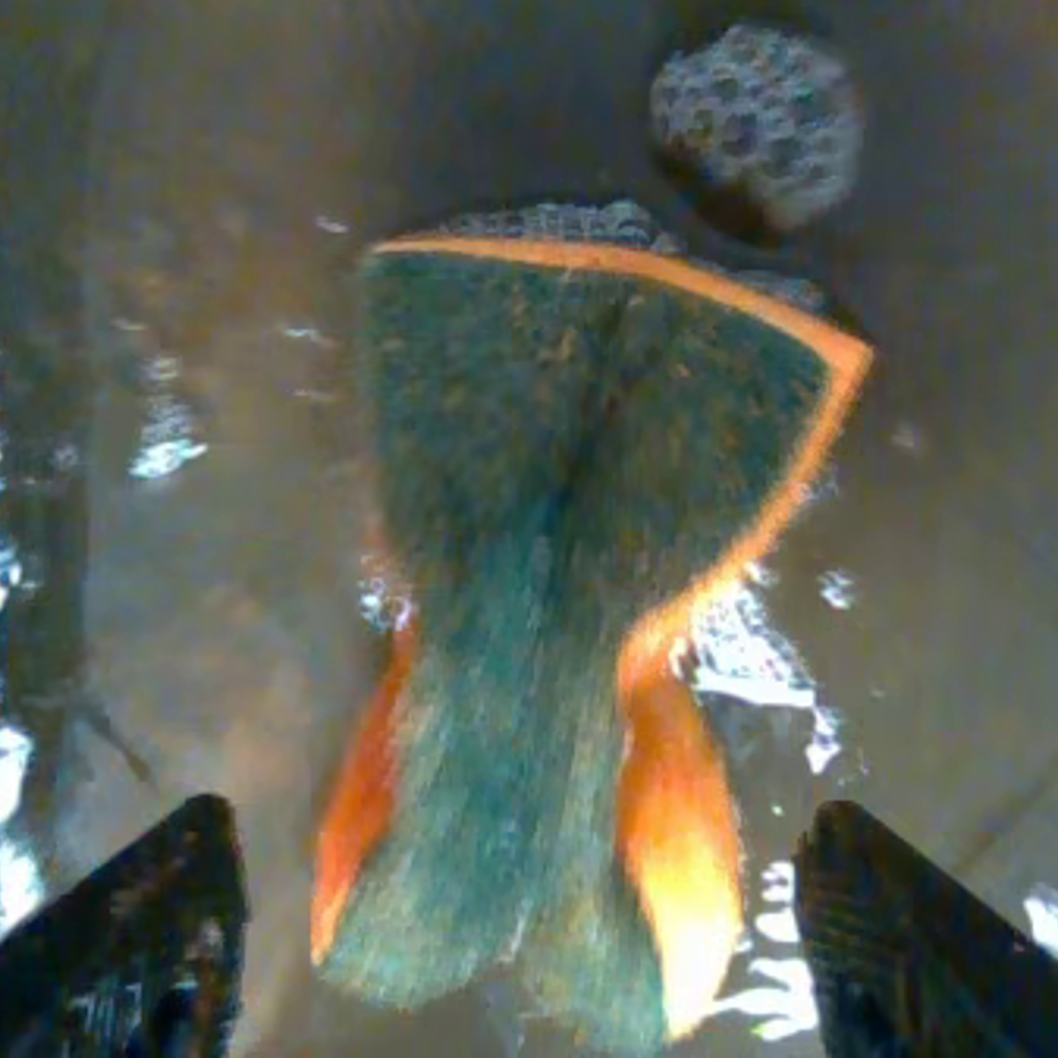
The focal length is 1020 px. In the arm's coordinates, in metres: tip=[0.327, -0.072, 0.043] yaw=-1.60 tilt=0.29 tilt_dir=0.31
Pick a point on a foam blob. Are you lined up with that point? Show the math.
Foam blob: pixel (761, 117)
Going straight down, the gripper lands at: (526, 776)
Gap right in the picture ≈ 0.025 m
Gap up in the picture ≈ 0.074 m
Picture right, in the arm's axes = (cos(yaw), sin(yaw)) = (cos(-1.60), sin(-1.60)) = (-0.029, -1.000)
Picture up, in the arm's axes = (-sin(yaw), cos(yaw)) = (1.000, -0.029)
Move = gap right · picture right + gap up · picture up = 0.025 · (-0.029, -1.000) + 0.074 · (1.000, -0.029) = (0.073, -0.027) m
Goal = tip + move = (0.327, -0.072) + (0.073, -0.027) = (0.400, -0.099) m
Length of the move = √(0.073² + (-0.027)²) = 0.078 m
Lined up (within 0.02 m)? 0.078 ≥ 0.02, so no
